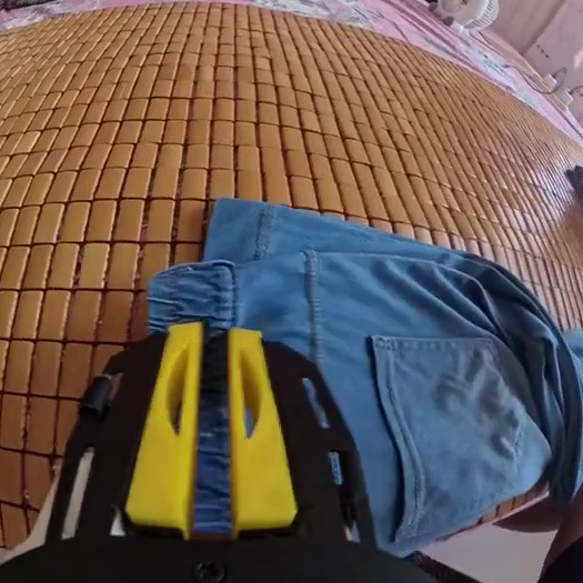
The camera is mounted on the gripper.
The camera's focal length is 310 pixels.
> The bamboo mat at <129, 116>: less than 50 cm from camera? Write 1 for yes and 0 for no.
1
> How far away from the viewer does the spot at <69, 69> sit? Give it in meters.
0.341 m
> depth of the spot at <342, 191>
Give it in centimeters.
33.9 cm
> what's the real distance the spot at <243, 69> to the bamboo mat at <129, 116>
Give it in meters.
0.192 m
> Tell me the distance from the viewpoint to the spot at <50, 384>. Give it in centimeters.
18.2 cm
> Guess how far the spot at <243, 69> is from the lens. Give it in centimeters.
40.2 cm
